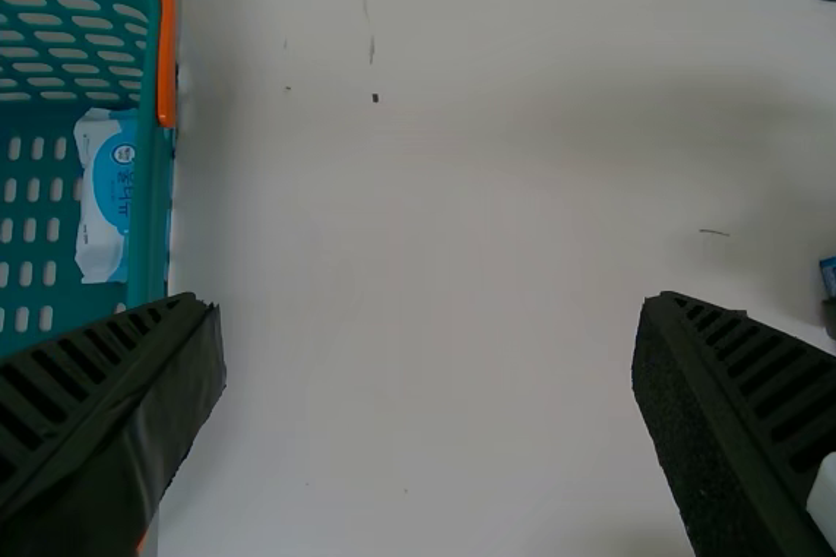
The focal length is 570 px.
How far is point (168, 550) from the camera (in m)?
0.322
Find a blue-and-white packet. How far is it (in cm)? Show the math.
Location: (105, 132)
Edges: (105, 110), (105, 281)
Span in the image = 281 - 110 = 171 px
Real span ~ 14.1 cm
Distance from the camera = focal length * real span / span in the image = 570 * 14.1 / 171 = 47.0 cm
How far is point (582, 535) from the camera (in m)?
0.355
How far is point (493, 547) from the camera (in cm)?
34.6
